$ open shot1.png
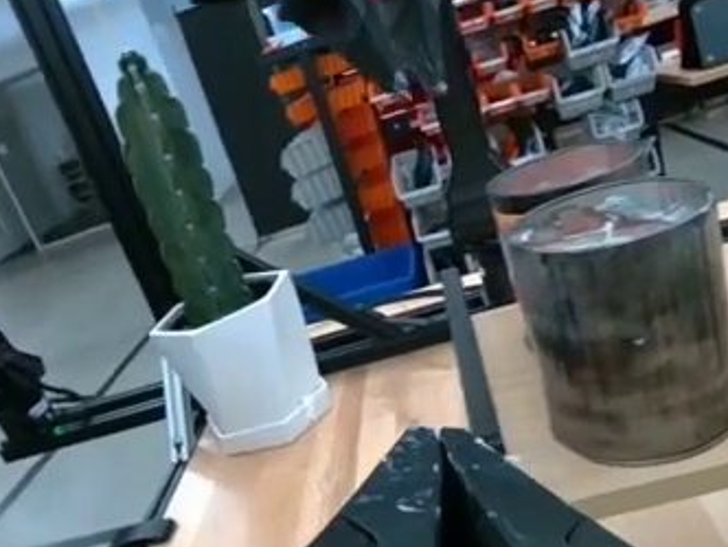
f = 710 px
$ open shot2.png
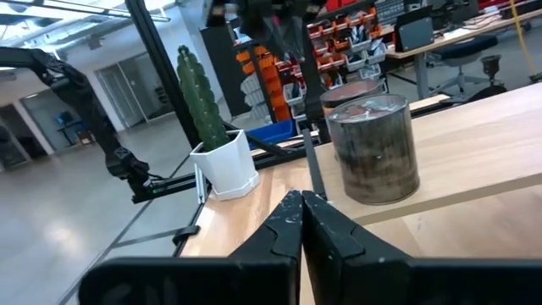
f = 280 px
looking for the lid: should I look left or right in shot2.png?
right
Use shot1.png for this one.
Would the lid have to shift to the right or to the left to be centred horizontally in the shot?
left
